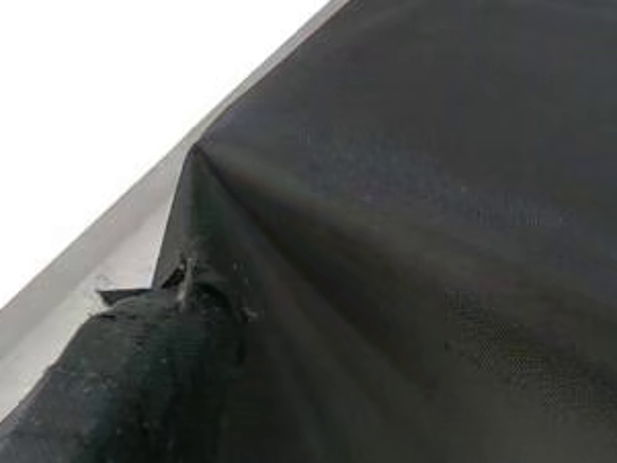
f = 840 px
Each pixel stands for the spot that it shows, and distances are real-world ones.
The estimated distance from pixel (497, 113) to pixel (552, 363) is 6.6 cm.
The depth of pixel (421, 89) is 19.1 cm.
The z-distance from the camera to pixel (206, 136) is 19.6 cm.
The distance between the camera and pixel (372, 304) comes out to 16.5 cm.
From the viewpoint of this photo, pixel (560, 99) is 16.7 cm away.
